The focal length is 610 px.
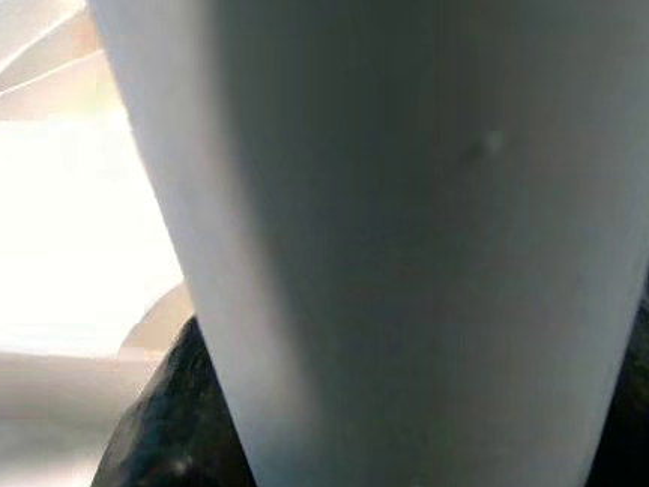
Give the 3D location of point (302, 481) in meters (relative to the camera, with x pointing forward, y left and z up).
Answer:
(0.060, 0.002, -0.023)

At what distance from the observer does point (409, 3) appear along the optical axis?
39 mm

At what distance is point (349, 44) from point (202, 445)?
41 millimetres

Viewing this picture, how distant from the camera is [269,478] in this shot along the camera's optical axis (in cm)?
6.3

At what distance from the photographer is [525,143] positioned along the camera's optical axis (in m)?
0.046

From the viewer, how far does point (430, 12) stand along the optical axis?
0.040 meters

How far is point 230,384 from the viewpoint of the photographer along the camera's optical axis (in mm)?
59

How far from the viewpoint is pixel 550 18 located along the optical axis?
0.134 ft

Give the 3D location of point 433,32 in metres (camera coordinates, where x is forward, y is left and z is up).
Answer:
(0.040, -0.007, 0.014)

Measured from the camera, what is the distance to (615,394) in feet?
0.204

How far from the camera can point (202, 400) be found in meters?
0.064

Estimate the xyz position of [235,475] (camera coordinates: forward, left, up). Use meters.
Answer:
(0.062, 0.009, -0.023)

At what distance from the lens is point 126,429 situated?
6.5 centimetres
